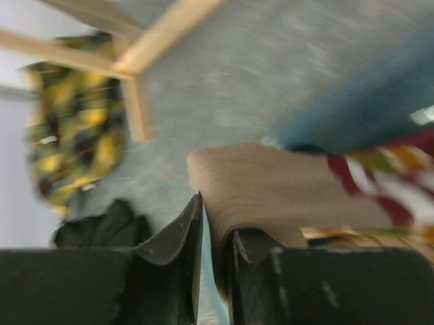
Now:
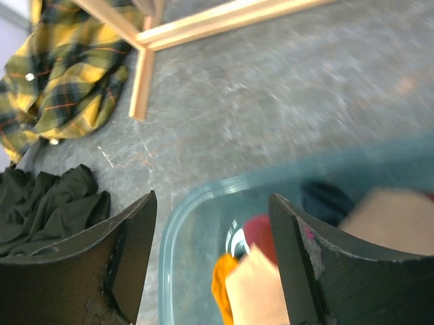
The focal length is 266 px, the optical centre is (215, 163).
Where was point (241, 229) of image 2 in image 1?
hidden
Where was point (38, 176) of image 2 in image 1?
[85, 221]
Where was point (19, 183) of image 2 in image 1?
[72, 233]
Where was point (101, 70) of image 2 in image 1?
[100, 110]
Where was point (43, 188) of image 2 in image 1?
[91, 230]
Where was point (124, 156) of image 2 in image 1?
[145, 177]
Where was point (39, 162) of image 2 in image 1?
[83, 210]
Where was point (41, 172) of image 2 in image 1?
[86, 217]
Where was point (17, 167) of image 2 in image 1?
[67, 221]
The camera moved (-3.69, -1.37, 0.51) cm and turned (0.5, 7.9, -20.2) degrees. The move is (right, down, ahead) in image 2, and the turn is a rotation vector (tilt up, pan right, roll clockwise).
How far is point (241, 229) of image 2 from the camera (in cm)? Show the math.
In image 1: hidden, so can't triangulate
Depth by eye ≈ 31.9 cm
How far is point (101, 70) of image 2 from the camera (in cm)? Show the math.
In image 1: (100, 110)
Lens distortion: small
With the camera's turn undone = (100, 110) rotated by (-0.5, -7.9, 20.2) degrees = (82, 63)
Shift in x = 82 − 101 = -19 px
Pixels from centre = 82 − 215 = -133 px
Depth = (focal length × move right − pixels from centre × move ahead) ÷ shift = (266 × (-3.69) − (-133) × 0.51) ÷ (-19) = (-981.54 − (-67.83)) ÷ (-19) = -913.71 ÷ (-19) = 48.1 cm
